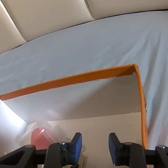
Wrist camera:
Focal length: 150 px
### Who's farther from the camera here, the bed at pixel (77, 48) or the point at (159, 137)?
the bed at pixel (77, 48)

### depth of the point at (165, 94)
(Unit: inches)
10.8 in

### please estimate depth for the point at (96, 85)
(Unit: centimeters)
23.4 cm

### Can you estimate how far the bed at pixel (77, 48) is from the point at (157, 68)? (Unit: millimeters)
317 mm

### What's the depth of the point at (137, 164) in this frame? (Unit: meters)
0.064 m

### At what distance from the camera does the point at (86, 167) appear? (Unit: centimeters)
23.6 cm

